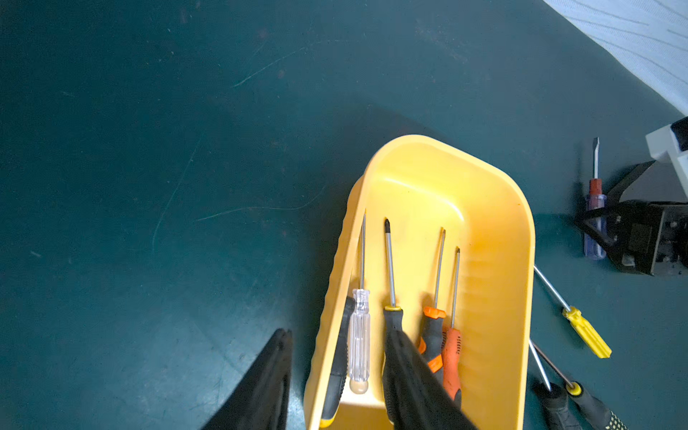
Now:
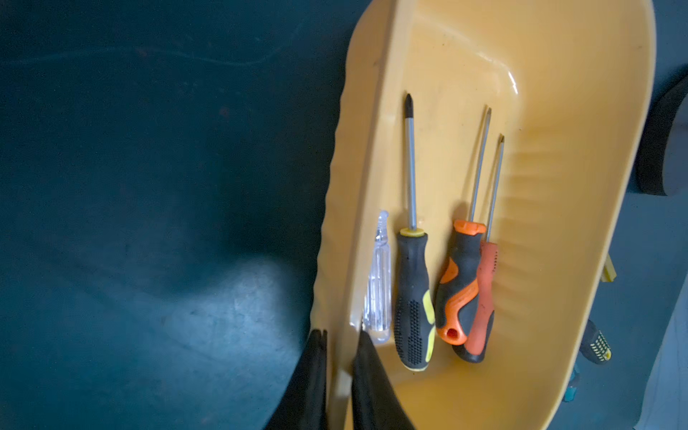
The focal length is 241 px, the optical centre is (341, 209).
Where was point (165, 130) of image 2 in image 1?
[255, 244]
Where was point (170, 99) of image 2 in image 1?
[259, 229]
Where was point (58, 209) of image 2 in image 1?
[202, 287]
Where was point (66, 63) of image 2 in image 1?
[219, 217]
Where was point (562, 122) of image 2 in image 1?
[495, 225]
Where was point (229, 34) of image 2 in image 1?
[290, 196]
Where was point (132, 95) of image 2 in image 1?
[243, 229]
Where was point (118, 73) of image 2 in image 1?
[239, 219]
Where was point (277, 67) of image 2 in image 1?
[312, 208]
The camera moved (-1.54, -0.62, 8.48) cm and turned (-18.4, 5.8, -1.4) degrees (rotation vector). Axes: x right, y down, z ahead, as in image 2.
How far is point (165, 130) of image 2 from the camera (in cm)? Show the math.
In image 1: (255, 244)
Lens distortion: small
Without the rotation = (255, 244) rotated by (18.4, -5.8, 1.4) degrees = (226, 163)
Disparity in x = 226 - 165 = 61 px
Pixels from centre = 226 - 341 = -115 px
Depth = (focal length · move right - pixels from centre · move ahead) / disparity = (241 · (-1.54) - (-115) · 8.48) / 61 = (-371.14 - (-975.2)) / 61 = 604.06 / 61 = 9.9 cm
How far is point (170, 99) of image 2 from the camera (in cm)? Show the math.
In image 1: (259, 229)
Lens distortion: small
Without the rotation = (259, 229) rotated by (18.4, -5.8, 1.4) degrees = (228, 147)
Disparity in x = 228 - 170 = 58 px
Pixels from centre = 228 - 341 = -113 px
Depth = (focal length · move right - pixels from centre · move ahead) / disparity = (241 · (-1.54) - (-113) · 8.48) / 58 = (-371.14 - (-958.24)) / 58 = 587.1 / 58 = 10.1 cm
